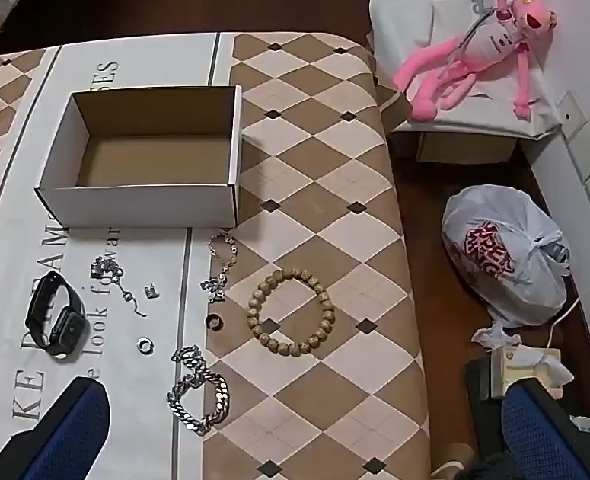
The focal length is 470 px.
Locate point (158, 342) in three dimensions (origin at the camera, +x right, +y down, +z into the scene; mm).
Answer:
(-117, 87, 385)

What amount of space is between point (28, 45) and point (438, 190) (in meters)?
1.287

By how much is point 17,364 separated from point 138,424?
5.14 inches

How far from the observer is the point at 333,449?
35.1cm

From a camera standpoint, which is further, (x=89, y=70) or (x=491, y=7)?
(x=491, y=7)

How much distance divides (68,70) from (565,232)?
3.086 ft

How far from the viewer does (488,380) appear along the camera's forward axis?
0.802 meters

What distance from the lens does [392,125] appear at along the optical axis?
2.240 ft

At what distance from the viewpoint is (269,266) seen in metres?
0.426

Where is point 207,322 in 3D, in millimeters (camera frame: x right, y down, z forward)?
(-75, 71, 395)

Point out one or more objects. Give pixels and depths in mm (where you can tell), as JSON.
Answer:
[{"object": "thin silver chain", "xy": [227, 252]}, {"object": "black smartwatch", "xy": [55, 315], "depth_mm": 387}, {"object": "white plastic bag", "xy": [503, 255], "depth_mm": 749}, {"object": "chunky silver chain bracelet", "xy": [199, 395]}, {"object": "pink plush toy", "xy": [476, 49], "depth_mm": 892}, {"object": "open cardboard box", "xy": [145, 163], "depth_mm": 471}]

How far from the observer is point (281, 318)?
0.402 m

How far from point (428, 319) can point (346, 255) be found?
517mm

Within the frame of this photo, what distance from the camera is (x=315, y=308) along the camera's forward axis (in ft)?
1.343

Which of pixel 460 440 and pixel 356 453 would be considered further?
pixel 460 440

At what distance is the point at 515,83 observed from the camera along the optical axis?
35.77 inches

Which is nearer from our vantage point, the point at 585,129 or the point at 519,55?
the point at 585,129

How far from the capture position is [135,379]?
0.368 metres
